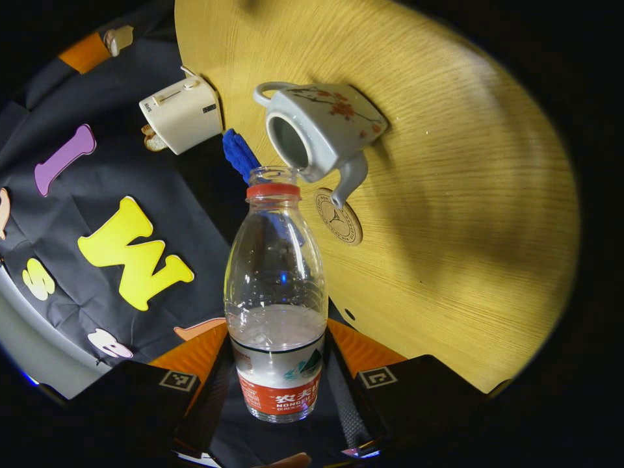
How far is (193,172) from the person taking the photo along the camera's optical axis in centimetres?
47.4

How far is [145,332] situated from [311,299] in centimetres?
83.3

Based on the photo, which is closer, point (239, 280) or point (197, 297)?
point (239, 280)

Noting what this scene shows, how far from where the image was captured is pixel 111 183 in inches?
14.25

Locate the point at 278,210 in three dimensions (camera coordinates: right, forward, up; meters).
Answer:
(-0.016, 0.100, 0.013)

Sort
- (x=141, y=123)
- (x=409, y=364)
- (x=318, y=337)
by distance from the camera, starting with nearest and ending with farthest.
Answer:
(x=409, y=364), (x=318, y=337), (x=141, y=123)

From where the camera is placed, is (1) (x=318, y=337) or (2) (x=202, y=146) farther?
(2) (x=202, y=146)

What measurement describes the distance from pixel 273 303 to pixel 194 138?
459 mm

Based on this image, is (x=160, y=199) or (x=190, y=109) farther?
(x=160, y=199)

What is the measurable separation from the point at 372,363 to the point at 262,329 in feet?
0.192

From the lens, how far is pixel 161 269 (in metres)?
0.490

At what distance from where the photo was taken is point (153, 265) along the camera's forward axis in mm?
477

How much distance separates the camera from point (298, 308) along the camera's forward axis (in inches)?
3.74

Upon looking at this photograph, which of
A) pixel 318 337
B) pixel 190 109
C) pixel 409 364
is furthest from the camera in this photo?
pixel 190 109

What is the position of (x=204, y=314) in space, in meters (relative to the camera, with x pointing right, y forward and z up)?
(-0.351, 0.573, -0.310)

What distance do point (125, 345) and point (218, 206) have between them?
0.808 m

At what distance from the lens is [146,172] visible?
0.410 metres

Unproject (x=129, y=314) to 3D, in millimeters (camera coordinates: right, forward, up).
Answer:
(-642, 464, -336)

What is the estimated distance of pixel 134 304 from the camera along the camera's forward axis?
46.8 centimetres

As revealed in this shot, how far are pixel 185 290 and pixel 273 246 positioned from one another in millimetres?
613

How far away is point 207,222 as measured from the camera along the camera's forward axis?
1.709ft

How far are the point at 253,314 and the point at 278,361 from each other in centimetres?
3.1

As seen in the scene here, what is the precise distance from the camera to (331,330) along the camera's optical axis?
0.379ft
